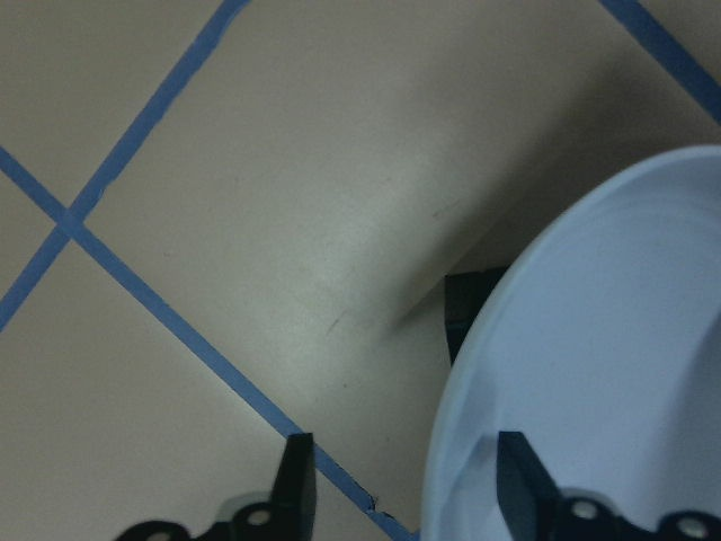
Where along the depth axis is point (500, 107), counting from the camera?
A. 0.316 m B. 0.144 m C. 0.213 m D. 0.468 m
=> C. 0.213 m
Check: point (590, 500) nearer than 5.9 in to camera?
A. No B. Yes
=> B. Yes
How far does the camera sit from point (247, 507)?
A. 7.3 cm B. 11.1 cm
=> B. 11.1 cm
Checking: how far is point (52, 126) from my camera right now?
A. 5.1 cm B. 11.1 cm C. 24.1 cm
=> C. 24.1 cm
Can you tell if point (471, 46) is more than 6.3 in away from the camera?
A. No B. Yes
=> B. Yes
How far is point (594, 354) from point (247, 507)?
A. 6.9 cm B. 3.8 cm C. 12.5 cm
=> C. 12.5 cm
